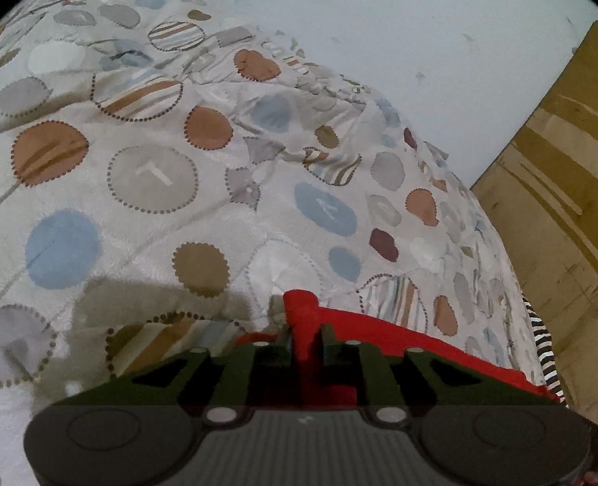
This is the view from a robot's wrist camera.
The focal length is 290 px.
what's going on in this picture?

a dark gripper is at the bottom of the view by some red fabric, in front of a rumpled white cover with colourful dots, with a pale wall and a brown wood-like panel behind.

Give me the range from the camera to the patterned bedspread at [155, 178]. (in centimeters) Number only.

19

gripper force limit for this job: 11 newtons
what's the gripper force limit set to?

the gripper force limit is 11 newtons.

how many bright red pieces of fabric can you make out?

just one

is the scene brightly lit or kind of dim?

it's kind of dim, with a soft shadow falling on the fabric.

